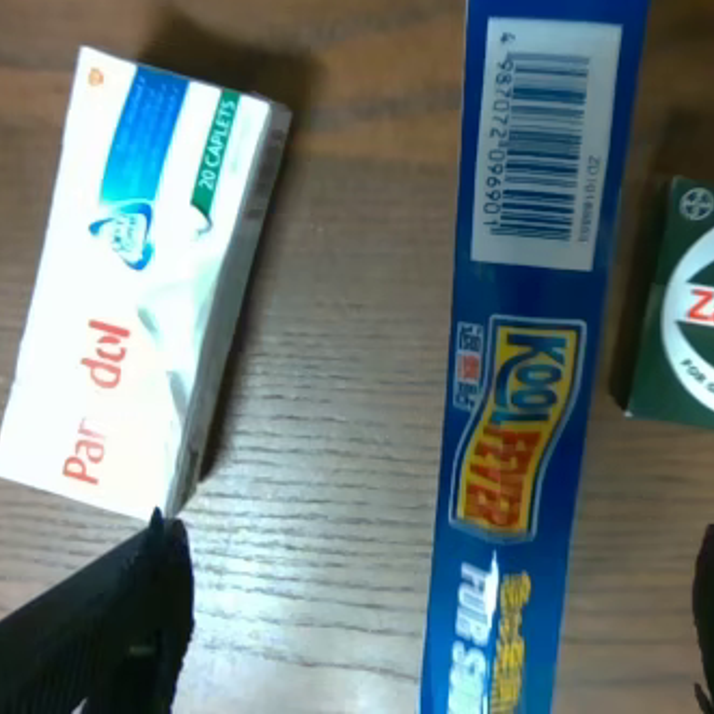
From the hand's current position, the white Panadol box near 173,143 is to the left.
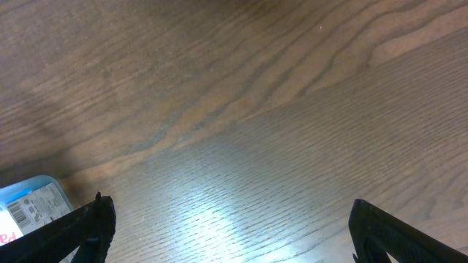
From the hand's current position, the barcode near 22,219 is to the left.
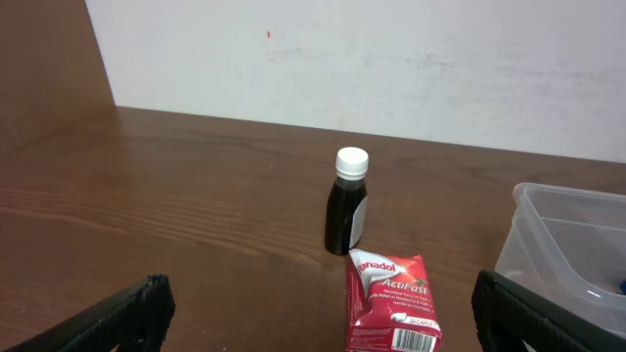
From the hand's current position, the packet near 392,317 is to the right.
